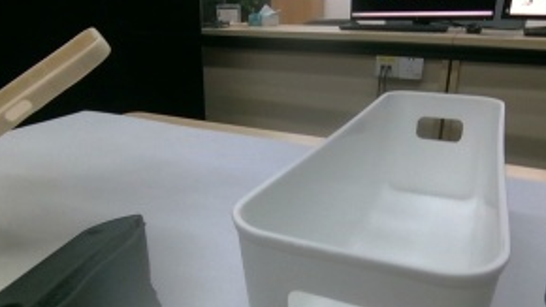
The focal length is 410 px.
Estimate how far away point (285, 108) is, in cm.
173.5
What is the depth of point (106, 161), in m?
0.48
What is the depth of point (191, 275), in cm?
28.3
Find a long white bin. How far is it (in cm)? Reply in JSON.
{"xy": [373, 228], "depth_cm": 33.6}
